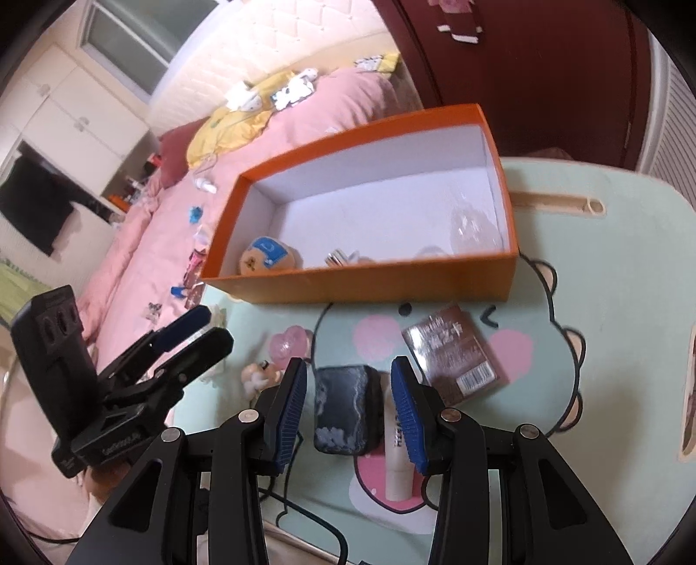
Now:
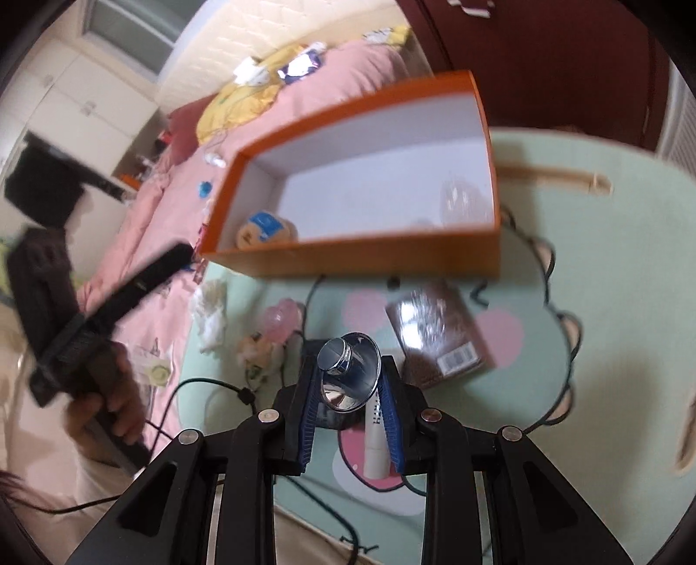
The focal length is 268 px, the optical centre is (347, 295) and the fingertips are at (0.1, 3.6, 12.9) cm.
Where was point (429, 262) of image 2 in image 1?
[440, 287]
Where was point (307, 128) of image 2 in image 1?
[309, 156]
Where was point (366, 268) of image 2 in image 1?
[376, 294]
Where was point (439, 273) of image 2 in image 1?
[450, 298]
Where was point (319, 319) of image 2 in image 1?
[329, 346]
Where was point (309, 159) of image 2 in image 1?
[311, 186]
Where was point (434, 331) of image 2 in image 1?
[451, 353]
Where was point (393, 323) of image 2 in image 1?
[410, 347]
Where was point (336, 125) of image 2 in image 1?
[339, 153]
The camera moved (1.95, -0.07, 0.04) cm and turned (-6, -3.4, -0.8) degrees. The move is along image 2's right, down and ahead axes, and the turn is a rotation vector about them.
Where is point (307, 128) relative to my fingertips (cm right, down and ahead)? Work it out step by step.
In image 1: (309, 156)
Lens distortion: too large to triangulate
Depth by eye ~ 20.1 cm
Right of the camera ~ -3.5 cm
Down from the camera ~ -14.7 cm
Offset = (right, down, depth) - fingertips = (-3.5, -14.7, 20.1) - (0.1, 3.6, 12.9) = (-3.6, -18.3, 7.2) cm
Would the fingertips close on that exact spot? no
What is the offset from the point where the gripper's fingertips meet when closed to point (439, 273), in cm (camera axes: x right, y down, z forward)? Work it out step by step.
In image 1: (450, 298)
Lens distortion: too large to triangulate
Depth by eye ~ 15.5 cm
Right of the camera ~ 5.6 cm
Down from the camera ~ -1.3 cm
Offset = (right, down, depth) - fingertips = (5.6, -1.3, 15.5) - (0.1, 3.6, 12.9) = (5.5, -4.9, 2.6) cm
Would the fingertips close on that exact spot? no
